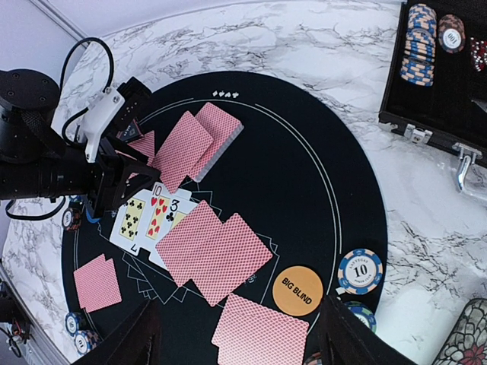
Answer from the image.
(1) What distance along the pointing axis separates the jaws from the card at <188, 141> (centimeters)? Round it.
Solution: 24 cm
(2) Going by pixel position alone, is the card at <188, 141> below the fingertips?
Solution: no
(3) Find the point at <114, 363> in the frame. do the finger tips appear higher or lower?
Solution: higher
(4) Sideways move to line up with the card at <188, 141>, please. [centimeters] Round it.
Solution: left 6 cm
